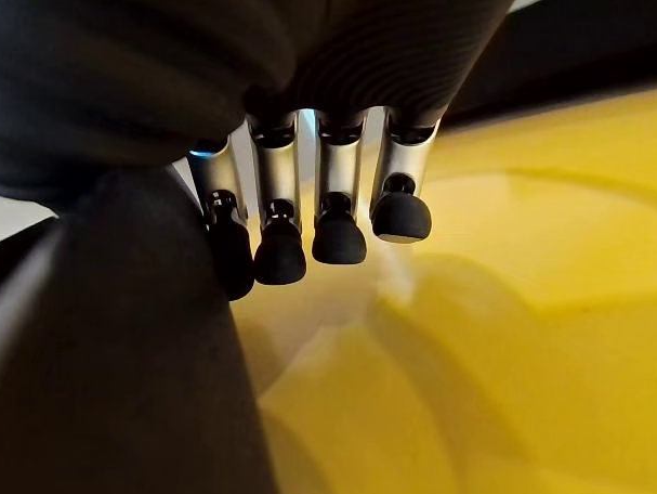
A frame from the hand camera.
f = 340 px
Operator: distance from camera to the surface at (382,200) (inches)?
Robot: That's 4.3 in.
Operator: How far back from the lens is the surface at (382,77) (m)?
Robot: 0.074 m from the camera.
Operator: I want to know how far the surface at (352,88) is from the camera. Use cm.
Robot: I'd say 7.6 cm.
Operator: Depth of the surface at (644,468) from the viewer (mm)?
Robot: Maybe 114 mm.
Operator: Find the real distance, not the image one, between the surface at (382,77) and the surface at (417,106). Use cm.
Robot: They're about 1.4 cm apart.
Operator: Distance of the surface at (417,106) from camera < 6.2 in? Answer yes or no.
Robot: yes
